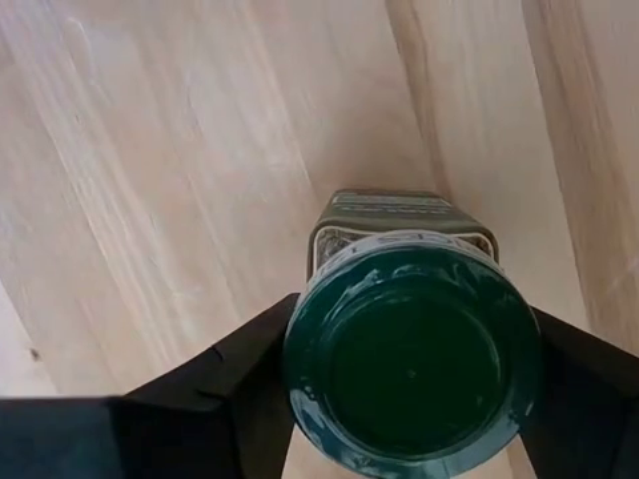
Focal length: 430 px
Q1. What is the distance between the camera and the spot at (65, 338)? Roughly is fine.
A1. about 20 cm

Q2. What is the distance between the camera and the spot at (204, 44)? Roughly is fine.
A2. about 16 cm

Q3. What is the distance between the camera and the spot at (634, 36)? Roughly is fine.
A3. about 15 cm

Q4. What is the distance between the camera and the spot at (393, 292)? Roughly is fine.
A4. about 7 cm

